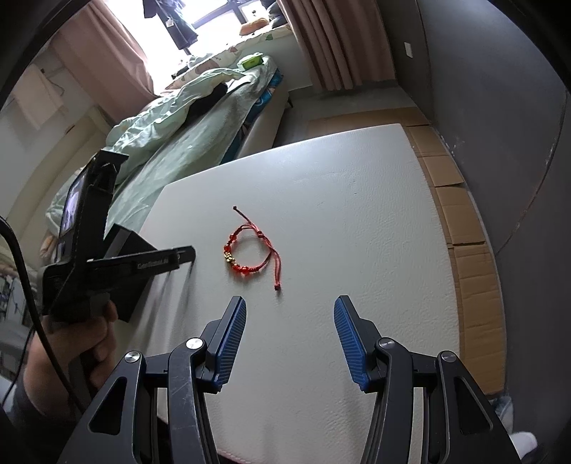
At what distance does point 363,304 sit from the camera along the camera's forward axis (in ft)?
0.458

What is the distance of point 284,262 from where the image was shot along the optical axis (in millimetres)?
186

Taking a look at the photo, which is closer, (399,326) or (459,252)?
(399,326)

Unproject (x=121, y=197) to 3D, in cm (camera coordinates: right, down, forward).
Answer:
(-51.7, -14.9, 52.4)

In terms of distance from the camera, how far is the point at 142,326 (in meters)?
0.211

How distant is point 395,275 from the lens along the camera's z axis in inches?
5.50

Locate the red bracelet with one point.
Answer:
(250,255)

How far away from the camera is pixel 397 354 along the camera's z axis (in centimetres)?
6.8

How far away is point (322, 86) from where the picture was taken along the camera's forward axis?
1.214 m

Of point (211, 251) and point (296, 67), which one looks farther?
point (296, 67)

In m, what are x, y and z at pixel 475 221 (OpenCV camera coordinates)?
(0.595, -0.078, 0.509)

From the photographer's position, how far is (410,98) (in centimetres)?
97.1

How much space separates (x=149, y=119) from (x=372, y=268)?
1.340 m

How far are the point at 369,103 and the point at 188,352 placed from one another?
4.781ft

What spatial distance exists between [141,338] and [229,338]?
0.205 meters

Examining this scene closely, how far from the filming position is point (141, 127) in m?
0.889

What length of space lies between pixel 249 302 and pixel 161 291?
13.0cm

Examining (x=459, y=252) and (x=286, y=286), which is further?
(x=459, y=252)
